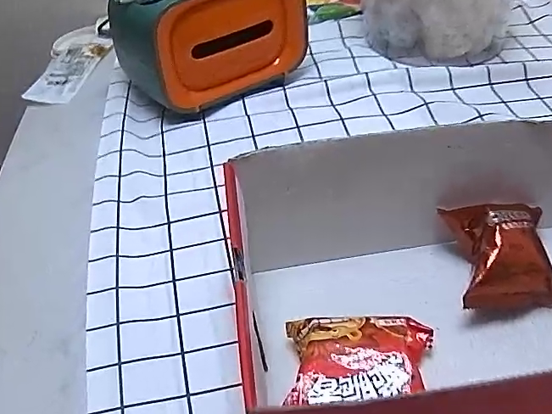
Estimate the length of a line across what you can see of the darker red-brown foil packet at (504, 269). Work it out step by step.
Actual span ≈ 8.2 cm
Opposite edges: (487, 203), (516, 312)
Span in the image = √((516 - 487)² + (312 - 203)²) = 113 px
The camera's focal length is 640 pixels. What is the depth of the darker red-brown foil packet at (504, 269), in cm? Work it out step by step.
Distance from the camera = focal length × actual span / span in the image = 640 × 8.2 / 113 = 46.4 cm
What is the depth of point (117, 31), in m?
0.627
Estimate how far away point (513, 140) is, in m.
0.456
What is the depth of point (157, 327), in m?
0.459
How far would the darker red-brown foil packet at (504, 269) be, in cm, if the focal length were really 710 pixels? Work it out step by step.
Distance from the camera = focal length × actual span / span in the image = 710 × 8.2 / 113 = 51.5 cm
